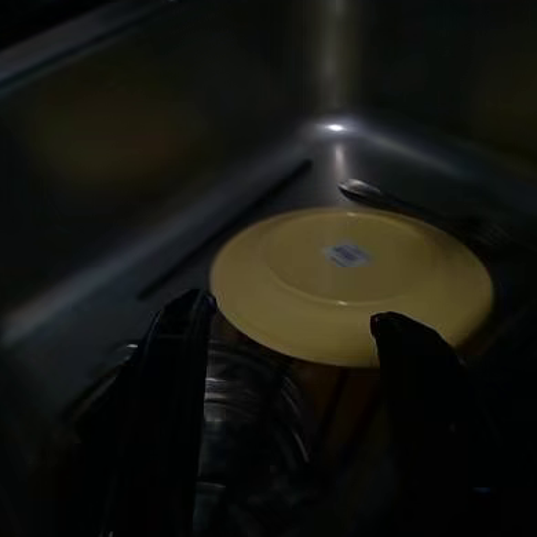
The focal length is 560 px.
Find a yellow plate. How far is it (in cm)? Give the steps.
Pixel: (351, 284)
Endpoints: (209, 281), (491, 294)
Span in the image = √((491 − 209)² + (294 − 281)²) = 282 px
Real span ≈ 20.2 cm
Depth = focal length × real span ÷ span in the image = 560 × 20.2 ÷ 282 = 40.1 cm
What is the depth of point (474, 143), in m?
0.48
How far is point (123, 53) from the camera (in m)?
0.41
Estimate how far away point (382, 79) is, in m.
0.51
